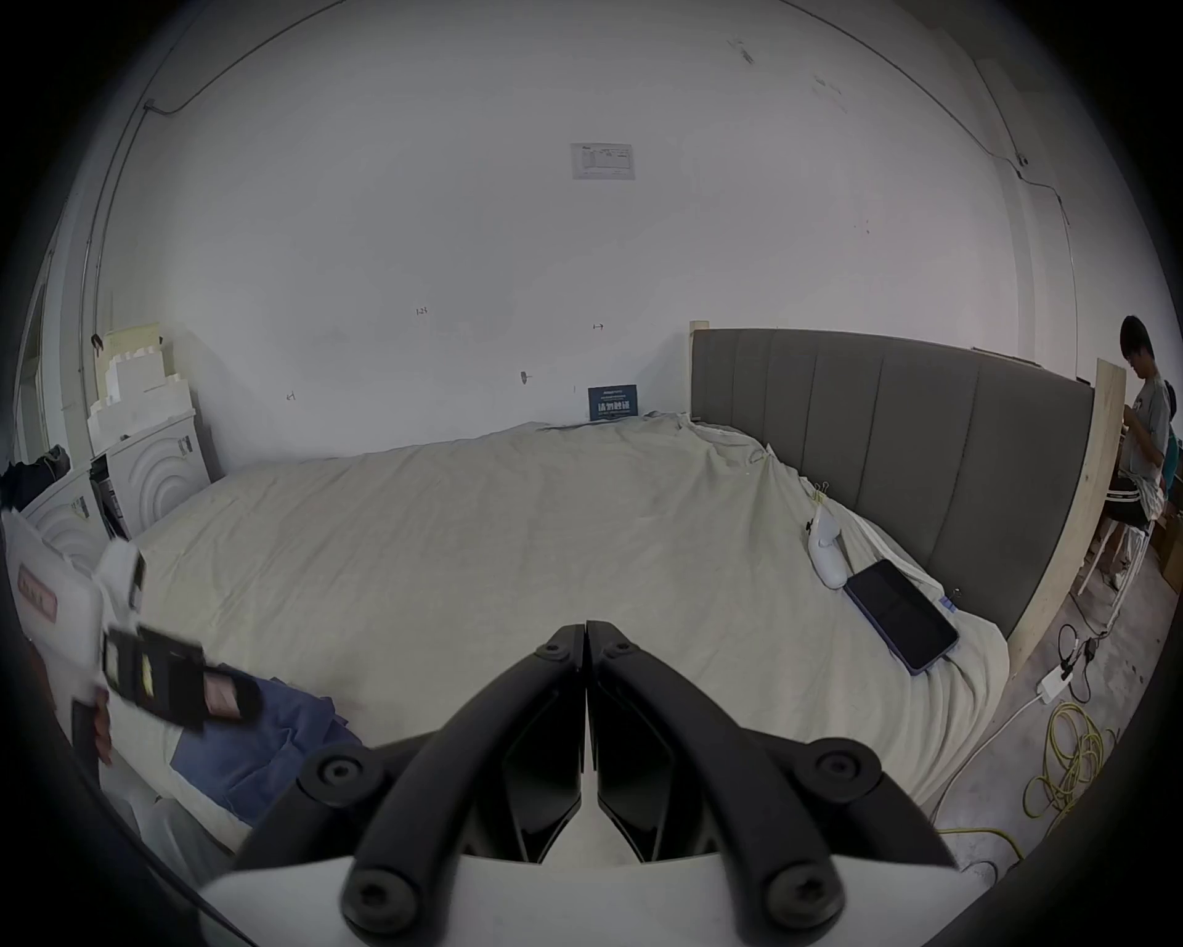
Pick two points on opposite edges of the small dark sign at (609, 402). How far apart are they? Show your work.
Real span: about 17.7 cm
Endpoints: (589, 404), (637, 400)
Span in pixels = sqrt((637 - 589)^2 + (404 - 400)^2) = 48 px
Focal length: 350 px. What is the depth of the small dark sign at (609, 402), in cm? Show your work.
Distance from the camera = focal length * real span / span in pixels = 350 * 17.7 / 48 = 129.1 cm
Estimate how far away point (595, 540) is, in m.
0.512
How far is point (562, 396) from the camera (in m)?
1.218
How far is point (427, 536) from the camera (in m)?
0.543
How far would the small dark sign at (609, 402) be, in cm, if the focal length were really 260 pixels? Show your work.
Distance from the camera = focal length * real span / span in pixels = 260 * 17.7 / 48 = 95.9 cm
